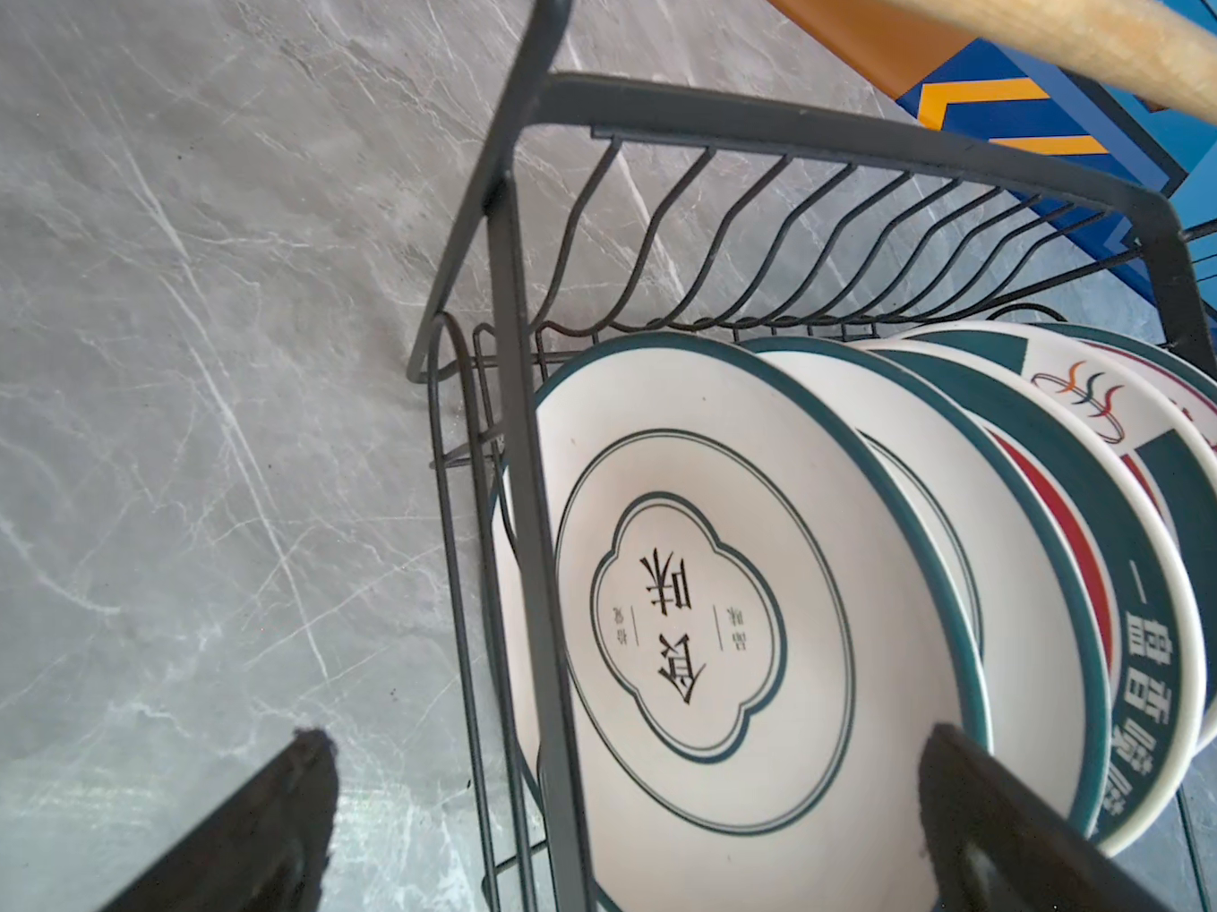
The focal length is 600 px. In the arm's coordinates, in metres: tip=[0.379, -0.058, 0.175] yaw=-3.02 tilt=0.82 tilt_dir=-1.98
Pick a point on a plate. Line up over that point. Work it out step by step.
Plate: at (996, 535)
Where the gripper would land: (421, 648)
Error right in the picture ~ 0.105 m
Error up in the picture ~ 0.035 m
Picture right, in the arm's axes = (cos(yaw), sin(yaw)) = (cos(-3.02), sin(-3.02)) = (-0.993, -0.121)
Picture up, in the arm's axes = (-sin(yaw), cos(yaw)) = (0.121, -0.993)
Move = error right * picture right + error up * picture up = 0.105 * (-0.993, -0.121) + 0.035 * (0.121, -0.993) = (-0.100, -0.047) m
New position = tip + move = (0.379, -0.058) + (-0.100, -0.047) = (0.279, -0.105) m
Distance to move = sqrt((-0.100)**2 + (-0.047)**2) = 0.110 m
Lined up before moving (within 0.02 m)? 0.110 >= 0.02, so no
